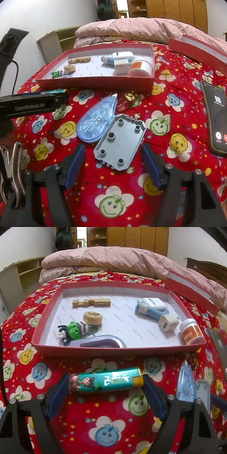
far object point column 69, row 257 vs the red box at column 118, row 350 ... point column 69, row 257
far object point column 52, row 394 vs point column 103, row 403 ... point column 103, row 403
far object the teal lighter at column 106, row 381 vs point column 37, row 309 ... point column 37, row 309
far object point column 154, row 263 vs point column 93, row 431 ... point column 154, row 263
point-to-point distance the red box at column 118, row 350–point column 52, row 394 ... 0.08 m
distance camera to point column 159, row 334 ... 0.18 m
spatial distance the teal lighter at column 106, row 381 to point column 69, row 257 ... 0.76 m
